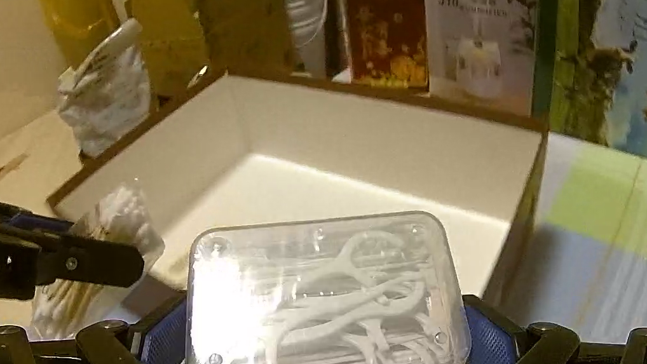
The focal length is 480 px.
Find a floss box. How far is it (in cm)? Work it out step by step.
Position in the image: (328, 309)
Edge pixels: (185, 324), (462, 299)
Size in the image = sqrt((462 - 185)**2 + (324 - 299)**2) = 278 px
Real size ~ 7.3 cm
Depth = focal length * real size / size in the image = 480 * 7.3 / 278 = 12.6 cm
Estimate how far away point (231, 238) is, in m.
0.135
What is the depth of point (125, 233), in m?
0.190
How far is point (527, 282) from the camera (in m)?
0.365
